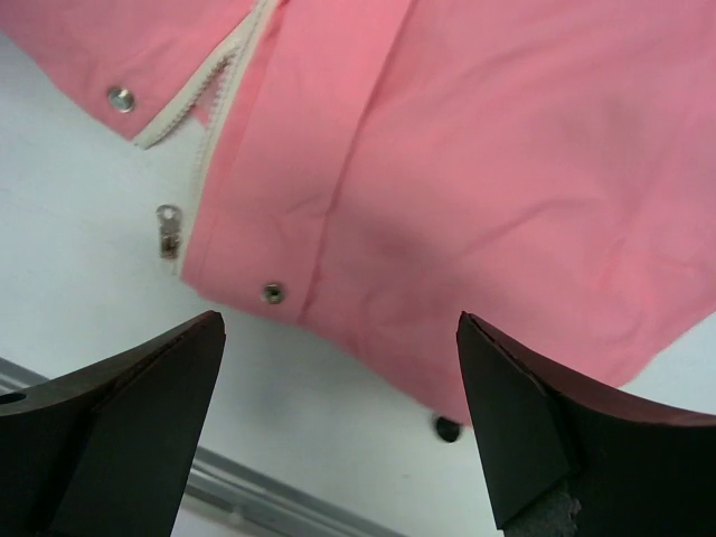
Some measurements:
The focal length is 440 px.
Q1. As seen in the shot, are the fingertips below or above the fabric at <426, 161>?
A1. below

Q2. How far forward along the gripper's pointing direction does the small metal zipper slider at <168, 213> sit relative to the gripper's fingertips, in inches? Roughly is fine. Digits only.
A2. 3

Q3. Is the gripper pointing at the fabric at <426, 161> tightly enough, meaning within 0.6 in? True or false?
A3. false

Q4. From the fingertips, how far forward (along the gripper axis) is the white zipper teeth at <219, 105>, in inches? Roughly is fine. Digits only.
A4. 3

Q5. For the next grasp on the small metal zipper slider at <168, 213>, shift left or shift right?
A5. left

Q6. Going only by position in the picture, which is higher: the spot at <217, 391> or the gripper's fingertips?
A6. the gripper's fingertips

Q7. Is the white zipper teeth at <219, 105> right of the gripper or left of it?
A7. left

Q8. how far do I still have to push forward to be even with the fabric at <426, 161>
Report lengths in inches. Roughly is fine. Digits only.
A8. 3

